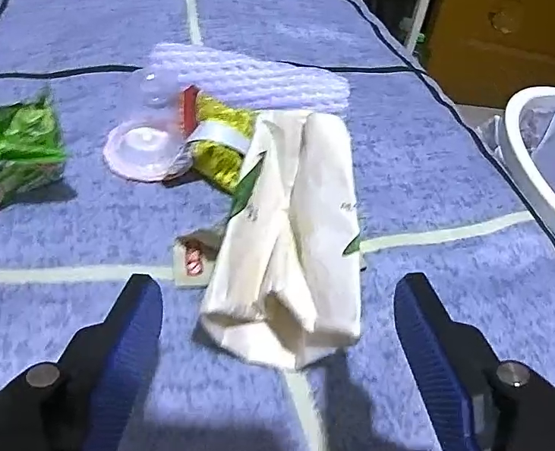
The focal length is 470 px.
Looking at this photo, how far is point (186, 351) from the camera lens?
16.2 centimetres

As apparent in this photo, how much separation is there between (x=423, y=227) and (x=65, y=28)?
28.6 cm

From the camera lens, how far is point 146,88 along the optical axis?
0.830 ft

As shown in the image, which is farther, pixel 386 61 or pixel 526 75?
pixel 526 75

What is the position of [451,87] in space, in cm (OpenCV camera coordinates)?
(51.3, -39.3, 126.0)

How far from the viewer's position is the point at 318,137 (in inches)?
6.64

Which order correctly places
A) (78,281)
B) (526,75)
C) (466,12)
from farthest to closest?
(526,75)
(466,12)
(78,281)

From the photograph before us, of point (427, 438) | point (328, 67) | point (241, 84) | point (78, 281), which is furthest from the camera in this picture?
point (328, 67)

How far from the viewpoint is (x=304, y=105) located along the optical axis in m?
0.240

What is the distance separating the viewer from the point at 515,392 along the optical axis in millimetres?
73

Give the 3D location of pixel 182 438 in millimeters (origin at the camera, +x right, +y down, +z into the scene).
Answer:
(-30, 70, 140)

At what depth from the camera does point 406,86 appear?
31.4cm

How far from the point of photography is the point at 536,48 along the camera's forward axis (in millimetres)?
1196

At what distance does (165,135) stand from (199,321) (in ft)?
0.359

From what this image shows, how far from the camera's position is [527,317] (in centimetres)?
19.0

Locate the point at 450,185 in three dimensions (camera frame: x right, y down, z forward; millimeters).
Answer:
(95, -20, 244)

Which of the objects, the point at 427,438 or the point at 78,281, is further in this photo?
the point at 78,281

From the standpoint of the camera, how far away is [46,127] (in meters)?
0.192

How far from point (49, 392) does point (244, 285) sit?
0.079m

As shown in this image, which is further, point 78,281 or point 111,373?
point 78,281

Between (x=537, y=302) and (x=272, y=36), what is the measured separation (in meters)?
0.259

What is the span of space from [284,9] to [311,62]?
3.47 inches

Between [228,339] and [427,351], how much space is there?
7.9cm
